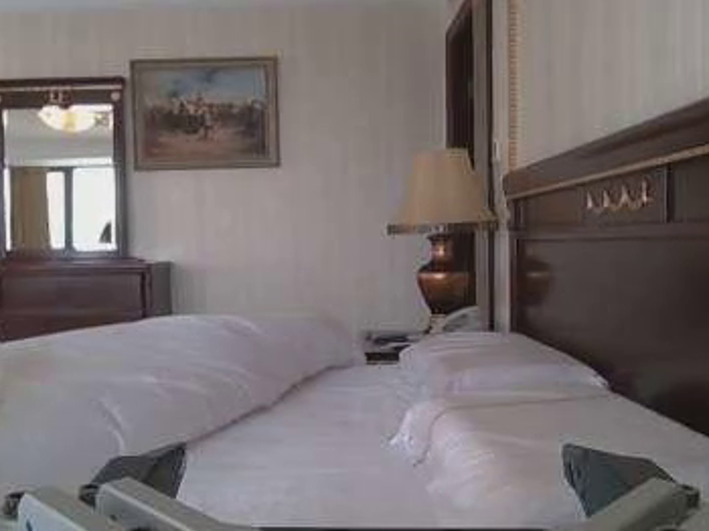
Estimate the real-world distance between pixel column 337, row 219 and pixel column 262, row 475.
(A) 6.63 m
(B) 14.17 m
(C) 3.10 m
(C)
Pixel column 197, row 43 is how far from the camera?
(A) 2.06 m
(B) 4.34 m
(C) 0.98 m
(B)
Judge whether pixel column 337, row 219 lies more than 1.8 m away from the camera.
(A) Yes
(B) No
(A)
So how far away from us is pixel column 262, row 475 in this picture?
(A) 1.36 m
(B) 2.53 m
(A)
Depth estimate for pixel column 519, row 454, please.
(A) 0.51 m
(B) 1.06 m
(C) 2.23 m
(B)
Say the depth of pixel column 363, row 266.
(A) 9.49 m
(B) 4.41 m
(B)
